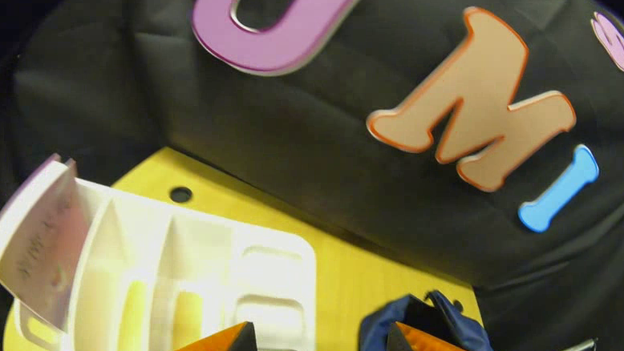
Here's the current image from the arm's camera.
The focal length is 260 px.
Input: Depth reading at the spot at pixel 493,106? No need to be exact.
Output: approx. 28 centimeters
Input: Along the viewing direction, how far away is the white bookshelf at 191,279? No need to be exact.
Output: approx. 36 centimeters
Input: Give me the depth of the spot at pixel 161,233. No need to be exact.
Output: approx. 27 centimeters
